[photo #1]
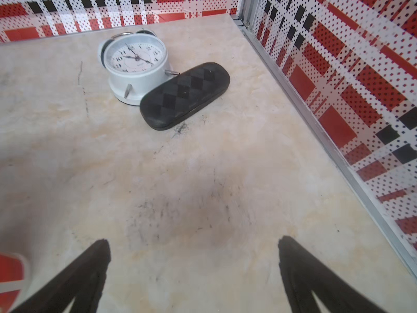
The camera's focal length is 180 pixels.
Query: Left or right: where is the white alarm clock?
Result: left
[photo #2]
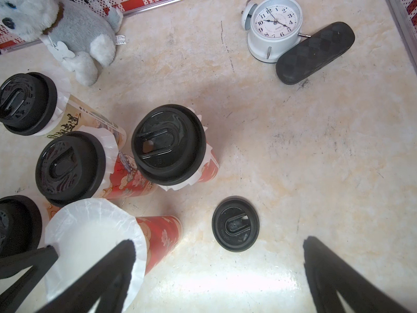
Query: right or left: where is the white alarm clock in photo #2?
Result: right
